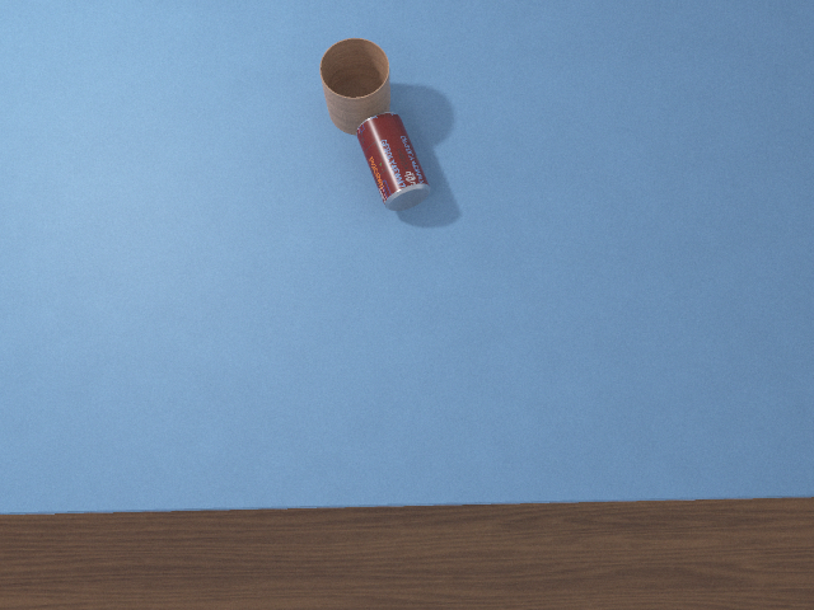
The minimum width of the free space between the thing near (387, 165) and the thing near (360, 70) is 0.3 inches.
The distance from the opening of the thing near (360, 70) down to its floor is 3.7 inches.
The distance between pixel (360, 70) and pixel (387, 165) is 6.9 inches.
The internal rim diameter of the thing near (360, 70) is 3.5 inches.
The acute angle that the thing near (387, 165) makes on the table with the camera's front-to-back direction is 20°.
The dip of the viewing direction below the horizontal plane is 74°.
